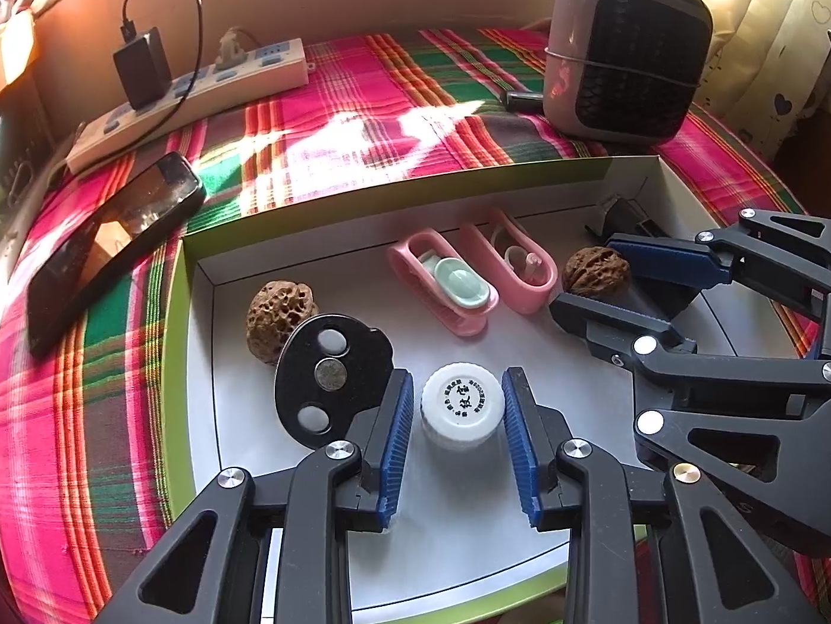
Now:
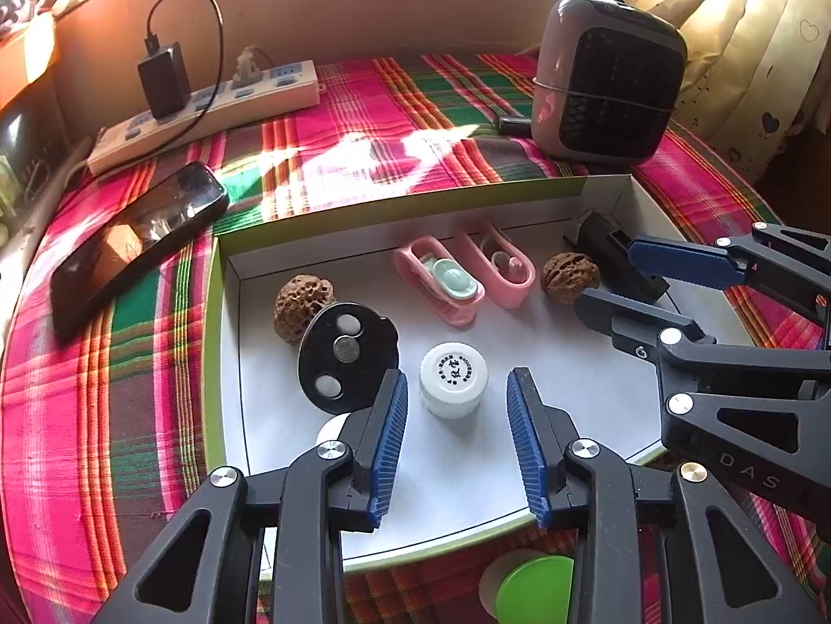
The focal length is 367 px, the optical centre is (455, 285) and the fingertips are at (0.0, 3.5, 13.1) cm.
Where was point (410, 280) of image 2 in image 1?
[408, 282]
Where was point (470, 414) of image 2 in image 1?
[483, 446]
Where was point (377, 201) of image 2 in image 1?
[369, 188]
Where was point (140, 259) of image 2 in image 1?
[113, 263]
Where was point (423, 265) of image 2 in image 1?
[423, 265]
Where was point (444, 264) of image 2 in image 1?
[448, 264]
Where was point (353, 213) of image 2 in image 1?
[341, 203]
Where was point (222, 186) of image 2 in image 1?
[197, 178]
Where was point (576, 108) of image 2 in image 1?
[593, 81]
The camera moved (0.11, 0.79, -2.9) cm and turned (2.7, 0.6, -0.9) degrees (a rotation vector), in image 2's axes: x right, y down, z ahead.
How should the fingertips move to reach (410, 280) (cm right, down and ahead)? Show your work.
In image 1: (408, 282)
Lens distortion: small
Corrected for the turn = (408, 282) rotated by (-2.7, -0.6, 0.9) degrees = (404, 299)
Parallax in y = 299 - 280 = 19 px
Pixels from centre = 299 - 285 = 14 px
Depth = (focal length * move down - pixels from centre * move ahead) / parallax = (367 * 0.79 - 14 * (-2.9)) / 19 = (289.93 - (-40.6)) / 19 = 330.53 / 19 = 17.4 cm
Right of the camera = (x - centre x) * depth / focal length = (410 - 455) * 17.4 / 367 = -2.1 cm
Down from the camera = (y - centre y) * depth / focal length = (280 - 285) * 17.4 / 367 = -0.2 cm
Offset = (right, down, depth) - fingertips = (-2.1, -0.2, 17.4) - (0.0, 3.5, 13.1) = (-2.1, -3.7, 4.3) cm
Would closing now pinch that exact spot? no
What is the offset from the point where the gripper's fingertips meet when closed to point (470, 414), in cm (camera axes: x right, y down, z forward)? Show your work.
In image 1: (483, 446)
Lens distortion: small
Corrected for the turn = (483, 446) rotated by (-2.7, -0.6, 0.9) degrees = (477, 467)
Parallax in y = 467 - 414 = 53 px
Pixels from centre = 467 - 285 = 182 px
Depth = (focal length * move down - pixels from centre * move ahead) / parallax = (367 * 0.79 - 182 * (-2.9)) / 53 = (289.93 - (-527.8)) / 53 = 817.73 / 53 = 15.4 cm
Right of the camera: about 0.7 cm
Down from the camera: about 5.6 cm
Offset = (right, down, depth) - fingertips = (0.7, 5.6, 15.4) - (0.0, 3.5, 13.1) = (0.7, 2.1, 2.3) cm
Would closing now pinch that exact spot? no
